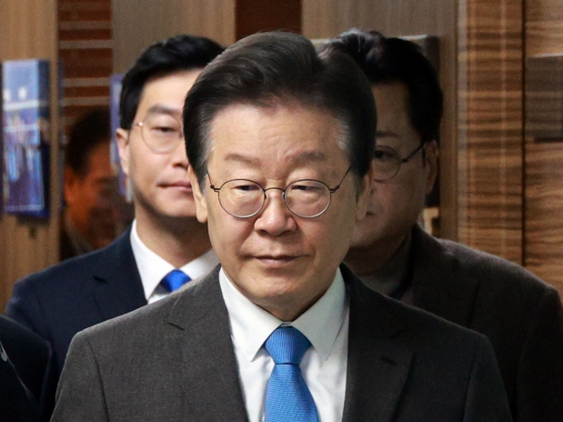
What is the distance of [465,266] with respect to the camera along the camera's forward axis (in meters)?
5.27

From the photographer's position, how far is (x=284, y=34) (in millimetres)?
3883

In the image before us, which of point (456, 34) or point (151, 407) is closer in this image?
point (151, 407)

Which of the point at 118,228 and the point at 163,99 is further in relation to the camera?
the point at 118,228

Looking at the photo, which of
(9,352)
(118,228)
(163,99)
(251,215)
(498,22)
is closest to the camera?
(251,215)

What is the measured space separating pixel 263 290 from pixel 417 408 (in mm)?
362

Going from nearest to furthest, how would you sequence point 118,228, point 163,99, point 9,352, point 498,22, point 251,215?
point 251,215, point 9,352, point 163,99, point 498,22, point 118,228

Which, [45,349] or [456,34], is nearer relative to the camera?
[45,349]

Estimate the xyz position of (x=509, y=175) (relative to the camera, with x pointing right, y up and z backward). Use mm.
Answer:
(800, 126, -7235)

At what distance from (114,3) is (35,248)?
124 cm

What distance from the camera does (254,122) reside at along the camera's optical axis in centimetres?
364

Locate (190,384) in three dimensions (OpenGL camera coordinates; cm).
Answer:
(-16, -31, -368)

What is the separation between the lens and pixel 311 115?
370 cm

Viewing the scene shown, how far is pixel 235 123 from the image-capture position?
368 cm

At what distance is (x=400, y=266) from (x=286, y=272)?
1567mm

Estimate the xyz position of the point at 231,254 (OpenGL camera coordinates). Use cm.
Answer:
(-9, -8, -368)

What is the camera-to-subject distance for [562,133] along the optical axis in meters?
7.05

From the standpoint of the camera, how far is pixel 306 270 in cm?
369

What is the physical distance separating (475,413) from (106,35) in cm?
590

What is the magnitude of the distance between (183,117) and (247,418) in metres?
0.63

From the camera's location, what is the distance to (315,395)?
12.4ft

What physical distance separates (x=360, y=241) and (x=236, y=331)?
132 cm

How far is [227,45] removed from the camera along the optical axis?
8648 mm
